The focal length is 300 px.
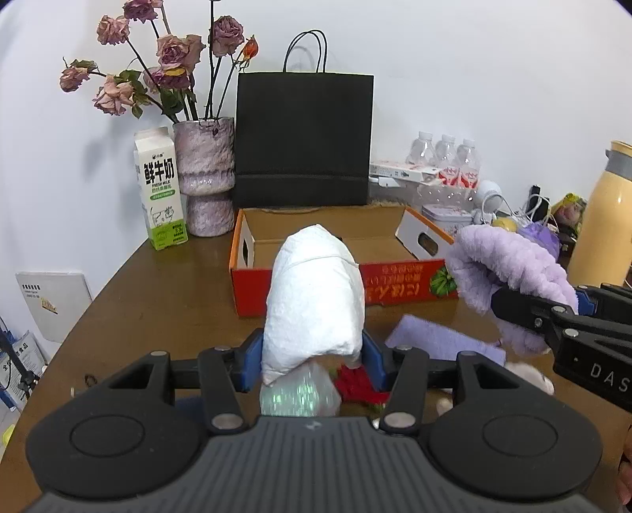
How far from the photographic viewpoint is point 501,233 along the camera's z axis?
149mm

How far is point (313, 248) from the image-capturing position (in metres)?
0.15

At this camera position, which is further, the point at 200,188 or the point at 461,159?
the point at 461,159

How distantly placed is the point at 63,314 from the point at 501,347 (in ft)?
4.16

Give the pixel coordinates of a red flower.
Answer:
[356,387]

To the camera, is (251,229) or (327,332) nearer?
(327,332)

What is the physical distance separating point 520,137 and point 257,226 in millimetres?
737

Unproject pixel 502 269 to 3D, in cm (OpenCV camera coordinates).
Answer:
(10.3, 0.4, 13.8)

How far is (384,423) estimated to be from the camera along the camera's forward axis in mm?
59

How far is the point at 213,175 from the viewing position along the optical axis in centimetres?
52.4

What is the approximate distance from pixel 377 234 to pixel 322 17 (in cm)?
50.6

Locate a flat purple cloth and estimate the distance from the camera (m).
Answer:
(439, 339), 0.322 m

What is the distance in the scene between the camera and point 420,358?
0.09 m

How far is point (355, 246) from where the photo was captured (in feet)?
1.84

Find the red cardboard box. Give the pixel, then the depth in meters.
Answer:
(253, 272), 0.329 meters

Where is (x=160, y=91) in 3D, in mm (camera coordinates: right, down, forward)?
(-293, -327, 436)

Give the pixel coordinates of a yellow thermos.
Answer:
(604,221)

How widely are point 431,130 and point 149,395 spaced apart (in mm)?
729

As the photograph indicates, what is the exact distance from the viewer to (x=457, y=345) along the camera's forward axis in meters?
0.31

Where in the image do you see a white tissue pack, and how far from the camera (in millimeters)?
(314,300), 131 millimeters

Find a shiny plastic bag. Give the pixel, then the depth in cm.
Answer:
(300, 395), 20.1 cm

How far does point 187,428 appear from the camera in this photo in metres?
0.05

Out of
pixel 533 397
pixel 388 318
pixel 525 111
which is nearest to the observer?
pixel 533 397
